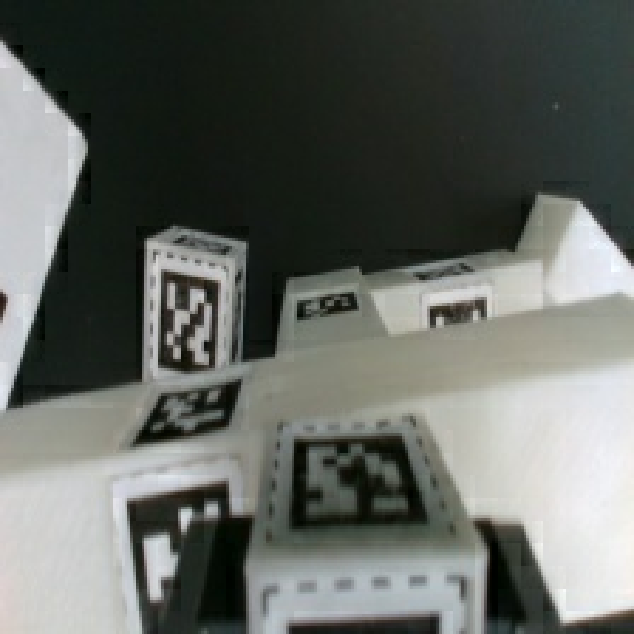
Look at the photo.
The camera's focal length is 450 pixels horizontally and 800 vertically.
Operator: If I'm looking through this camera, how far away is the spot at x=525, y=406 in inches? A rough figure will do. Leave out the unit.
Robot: 4
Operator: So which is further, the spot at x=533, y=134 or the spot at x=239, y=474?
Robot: spot at x=533, y=134
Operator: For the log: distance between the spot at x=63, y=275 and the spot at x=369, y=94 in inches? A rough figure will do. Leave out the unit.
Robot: 5
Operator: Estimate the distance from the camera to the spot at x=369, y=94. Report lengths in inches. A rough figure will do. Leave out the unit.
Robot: 7
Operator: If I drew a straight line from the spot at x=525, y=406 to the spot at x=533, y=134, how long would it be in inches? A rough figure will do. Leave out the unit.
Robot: 4
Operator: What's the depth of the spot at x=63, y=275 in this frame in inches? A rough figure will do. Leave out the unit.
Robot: 7
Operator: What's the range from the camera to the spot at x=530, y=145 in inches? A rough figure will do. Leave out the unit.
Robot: 7
